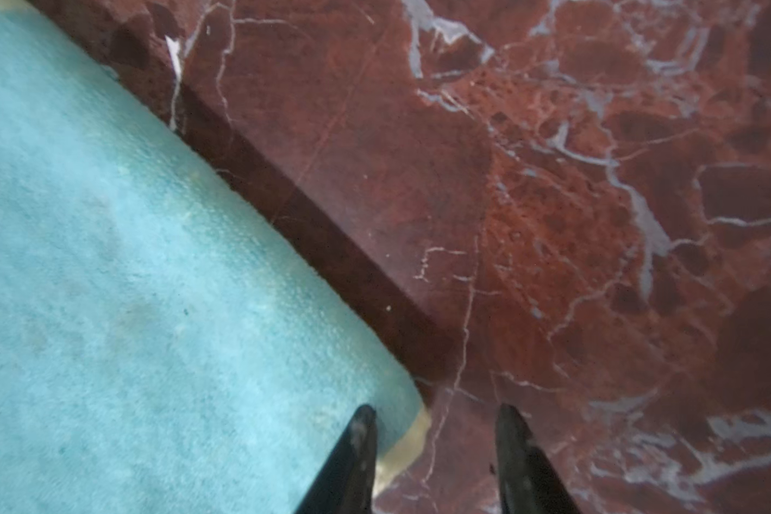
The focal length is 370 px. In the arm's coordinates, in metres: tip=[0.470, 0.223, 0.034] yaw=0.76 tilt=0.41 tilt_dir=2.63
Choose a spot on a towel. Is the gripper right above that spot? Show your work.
Towel: pixel (153, 371)
Going straight down, the gripper lands at: (436, 378)
Offset right in the picture ≈ -0.089 m
Offset up in the picture ≈ 0.002 m
Picture right, in the arm's axes = (cos(yaw), sin(yaw)) = (cos(0.76), sin(0.76)) = (0.725, 0.689)
Picture up, in the arm's axes = (-sin(yaw), cos(yaw)) = (-0.689, 0.725)
Move = offset right * picture right + offset up * picture up = -0.089 * (0.725, 0.689) + 0.002 * (-0.689, 0.725) = (-0.066, -0.060) m
New position = tip + move = (0.470, 0.223) + (-0.066, -0.060) = (0.404, 0.163) m
Distance to move = sqrt((-0.066)^2 + (-0.060)^2) = 0.089 m
Lined up (within 0.02 m)? 0.089 >= 0.02, so no
